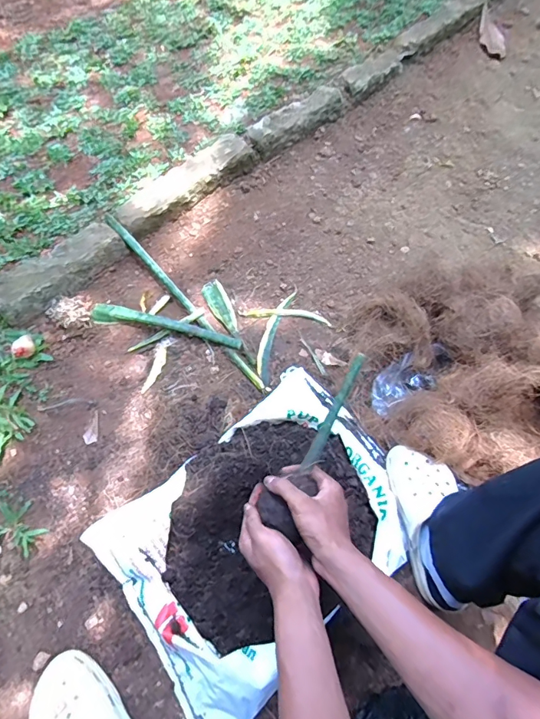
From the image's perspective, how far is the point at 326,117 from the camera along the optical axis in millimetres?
1059

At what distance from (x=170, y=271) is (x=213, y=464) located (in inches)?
17.12

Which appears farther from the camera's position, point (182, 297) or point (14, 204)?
point (14, 204)

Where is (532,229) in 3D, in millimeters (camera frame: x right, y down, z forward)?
(592, -293, 968)

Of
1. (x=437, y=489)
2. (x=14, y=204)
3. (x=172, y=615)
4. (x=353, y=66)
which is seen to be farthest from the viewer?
(x=353, y=66)

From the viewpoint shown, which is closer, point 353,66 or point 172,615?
point 172,615

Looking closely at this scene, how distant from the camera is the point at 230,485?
0.659m

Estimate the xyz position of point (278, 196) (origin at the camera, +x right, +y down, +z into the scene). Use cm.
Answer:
(2.0, -37.7, 99.4)

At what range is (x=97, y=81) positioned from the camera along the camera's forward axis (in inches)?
44.30

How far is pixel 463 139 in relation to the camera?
1.066m

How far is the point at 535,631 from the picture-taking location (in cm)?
34.6

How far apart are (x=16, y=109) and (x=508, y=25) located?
1327 mm

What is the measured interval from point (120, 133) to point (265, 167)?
357 mm

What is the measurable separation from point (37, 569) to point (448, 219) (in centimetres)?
104.0

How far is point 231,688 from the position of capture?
1.817 feet

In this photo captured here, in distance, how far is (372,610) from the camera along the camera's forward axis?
16.22 inches

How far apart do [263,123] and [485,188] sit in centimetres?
53.9

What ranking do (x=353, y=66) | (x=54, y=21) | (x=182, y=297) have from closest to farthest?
(x=182, y=297), (x=353, y=66), (x=54, y=21)

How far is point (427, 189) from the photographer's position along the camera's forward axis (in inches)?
39.64

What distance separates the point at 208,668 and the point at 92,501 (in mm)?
306

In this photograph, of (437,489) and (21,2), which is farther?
(21,2)

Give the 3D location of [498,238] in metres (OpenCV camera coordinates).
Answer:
(0.507, -0.268, 0.954)

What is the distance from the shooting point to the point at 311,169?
3.401 ft
